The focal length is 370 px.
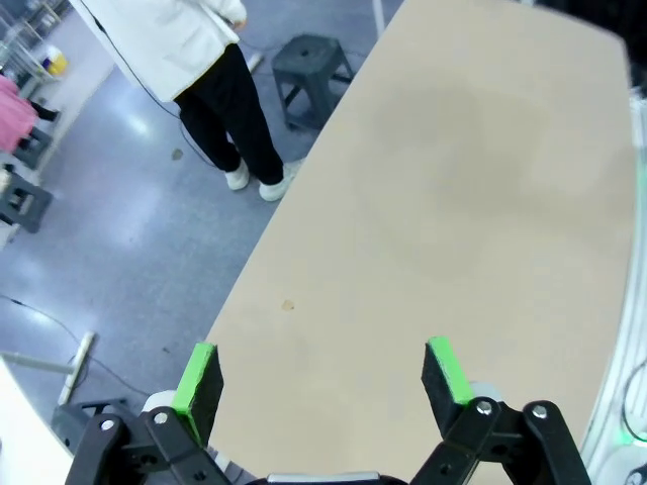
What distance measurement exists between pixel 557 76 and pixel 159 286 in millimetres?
1782

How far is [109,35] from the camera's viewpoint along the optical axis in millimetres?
872

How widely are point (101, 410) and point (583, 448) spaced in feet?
5.741

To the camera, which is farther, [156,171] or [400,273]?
[156,171]

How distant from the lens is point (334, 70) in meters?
1.445

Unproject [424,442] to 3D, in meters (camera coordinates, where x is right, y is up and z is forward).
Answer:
(0.137, -0.263, 0.439)

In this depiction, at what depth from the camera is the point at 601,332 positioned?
16.78 inches

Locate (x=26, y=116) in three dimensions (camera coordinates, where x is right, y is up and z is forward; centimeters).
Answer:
(-241.1, 107.5, 214.0)

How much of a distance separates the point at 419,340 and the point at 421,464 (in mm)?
177

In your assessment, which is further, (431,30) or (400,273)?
(431,30)

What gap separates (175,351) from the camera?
1.542m

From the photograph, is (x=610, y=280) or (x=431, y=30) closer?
(x=610, y=280)

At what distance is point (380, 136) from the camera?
0.635m

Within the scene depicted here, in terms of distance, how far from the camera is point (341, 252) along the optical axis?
570mm

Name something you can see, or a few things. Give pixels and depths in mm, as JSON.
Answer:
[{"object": "bare tabletop", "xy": [455, 202], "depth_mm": 557}]

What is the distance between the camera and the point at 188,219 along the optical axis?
178.8 cm

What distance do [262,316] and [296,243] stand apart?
0.429ft

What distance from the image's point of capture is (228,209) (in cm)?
174.8
